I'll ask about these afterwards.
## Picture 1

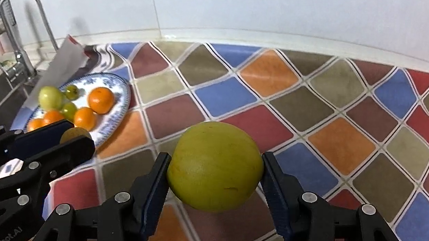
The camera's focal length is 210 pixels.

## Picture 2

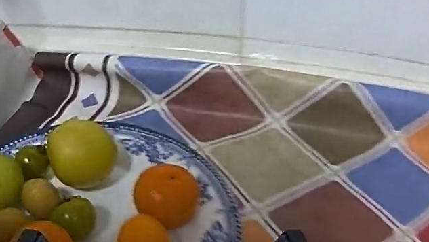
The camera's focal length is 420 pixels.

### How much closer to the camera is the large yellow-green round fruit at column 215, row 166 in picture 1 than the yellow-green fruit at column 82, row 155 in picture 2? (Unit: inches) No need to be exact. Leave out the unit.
7

